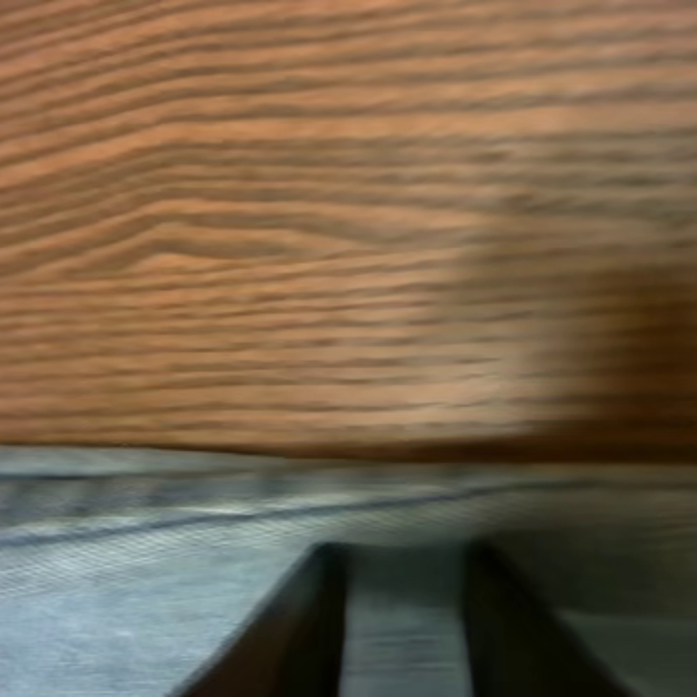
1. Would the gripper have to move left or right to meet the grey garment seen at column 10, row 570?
left
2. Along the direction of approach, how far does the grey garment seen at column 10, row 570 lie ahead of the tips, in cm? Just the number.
1.9
